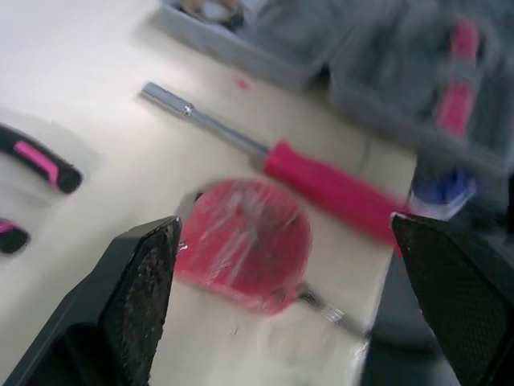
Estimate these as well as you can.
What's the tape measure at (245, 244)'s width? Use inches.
The tape measure at (245, 244) is roughly 2.2 in across.
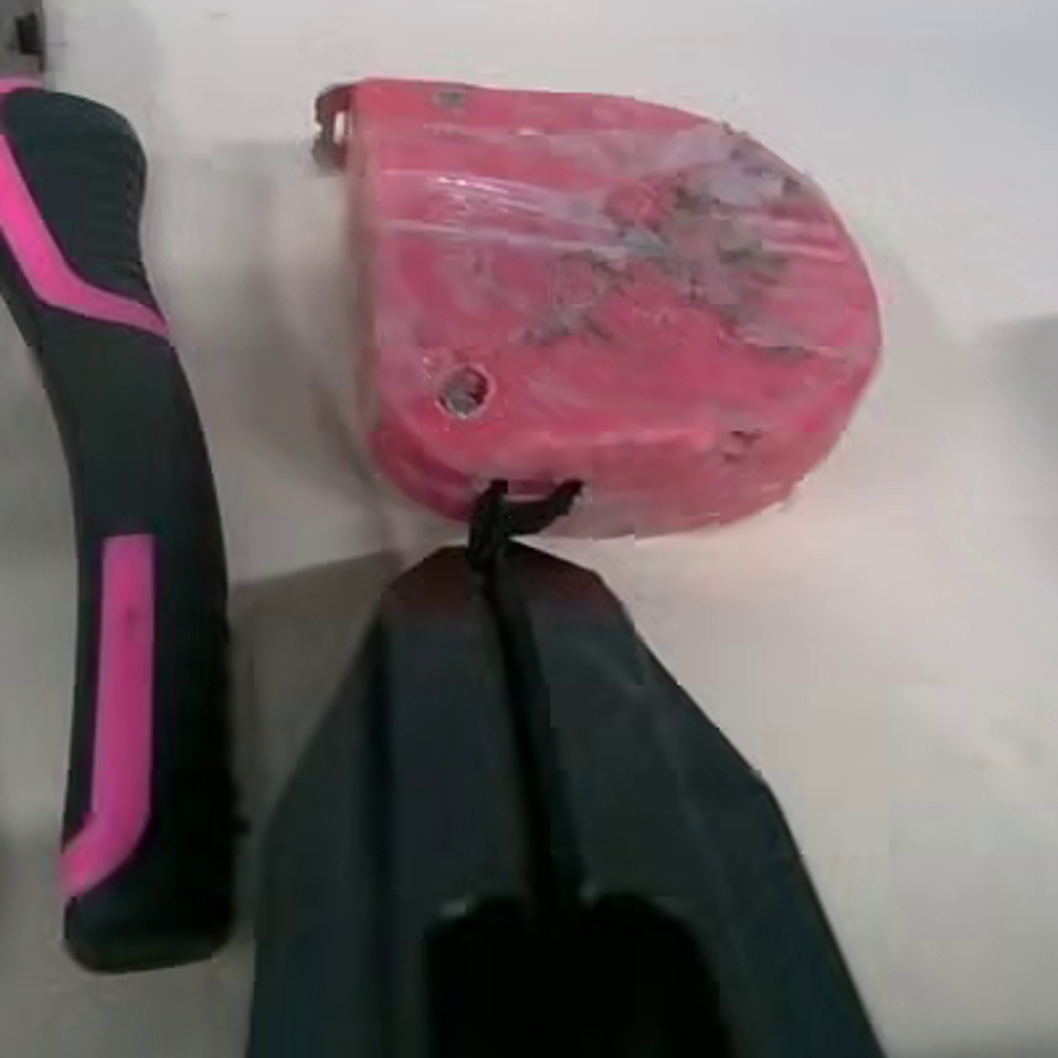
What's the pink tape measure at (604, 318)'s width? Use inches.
The pink tape measure at (604, 318) is roughly 2.2 in across.
